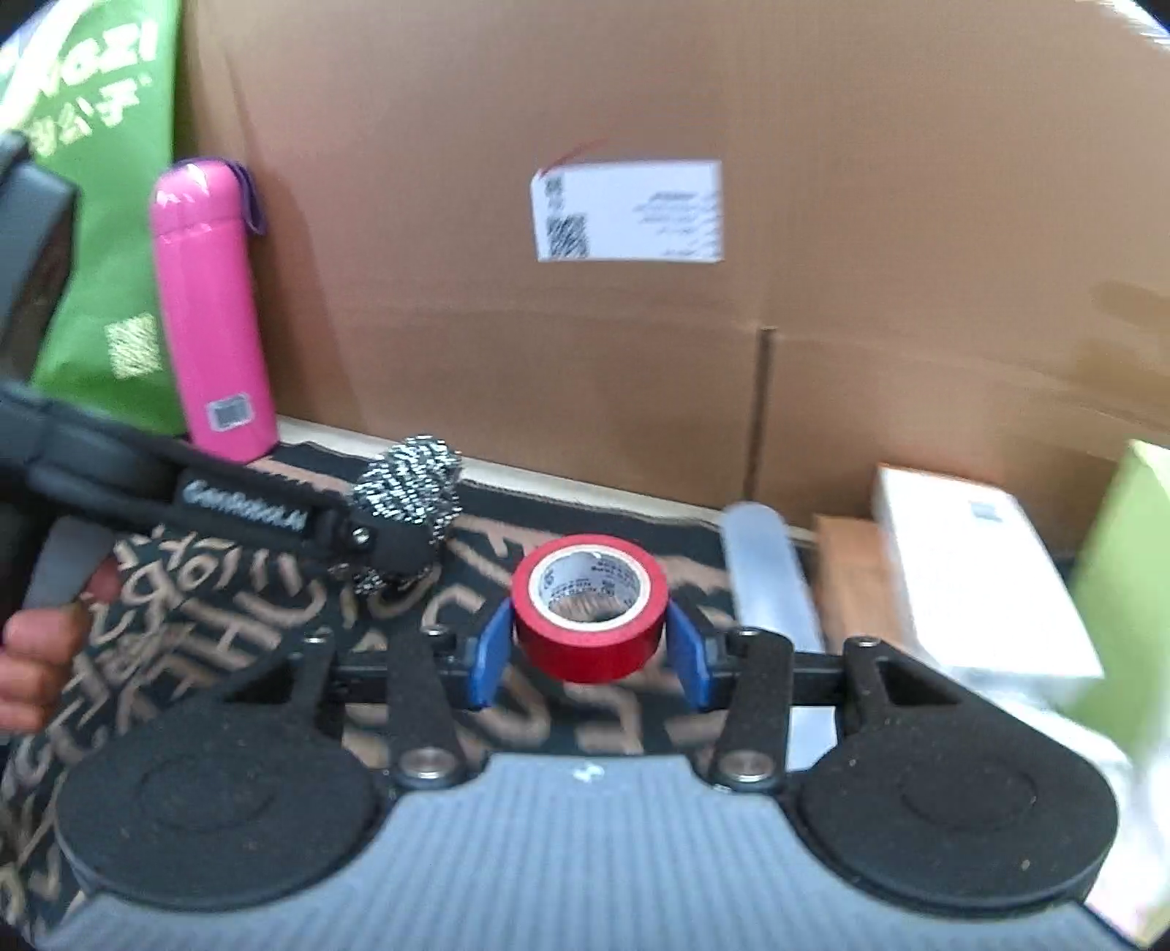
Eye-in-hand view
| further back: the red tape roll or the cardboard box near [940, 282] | cardboard box |
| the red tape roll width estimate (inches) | 1.3 |
